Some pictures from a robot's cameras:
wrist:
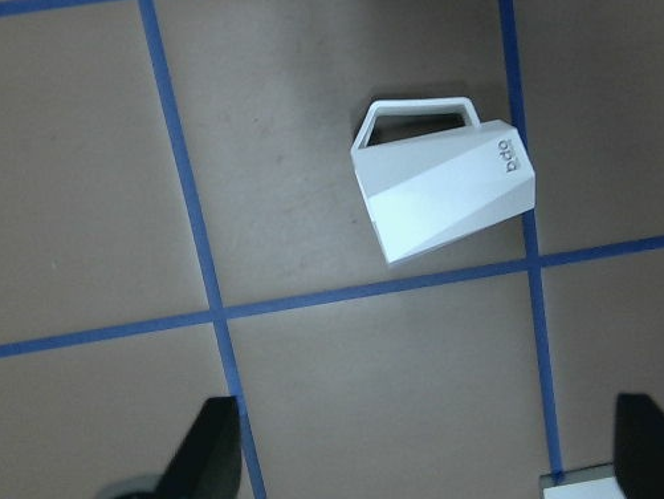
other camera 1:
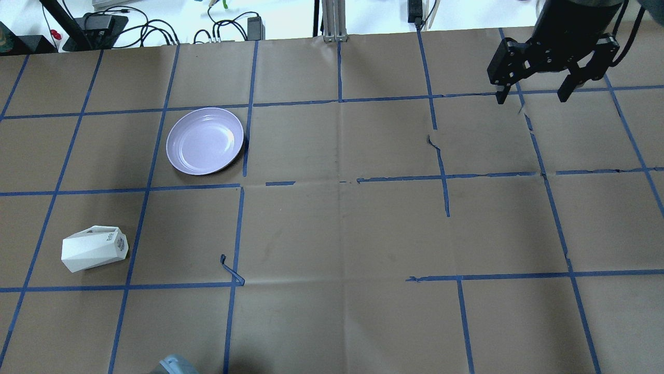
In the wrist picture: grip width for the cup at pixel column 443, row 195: 10.7 cm
